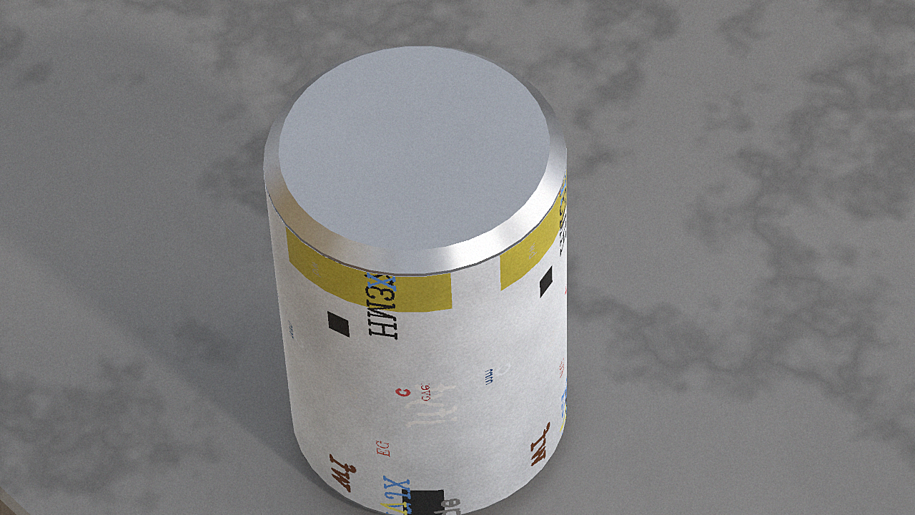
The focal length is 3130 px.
Measured point to point, point (572, 209) and the can at (422, 277) are 156 mm apart.
From the viewpoint of this photo, the can at (422, 277) is 742 mm away.
The depth of point (555, 132) is 765 mm.
Relative to the camera, point (491, 332) sits at a depth of 765 mm.
From where the picture was taken, point (572, 209) is about 891 mm away.
The estimated depth of point (307, 341) from the camera is 782 mm.
Point (318, 466) sits 825 mm from the camera.
Point (562, 235) sits 773 mm from the camera.
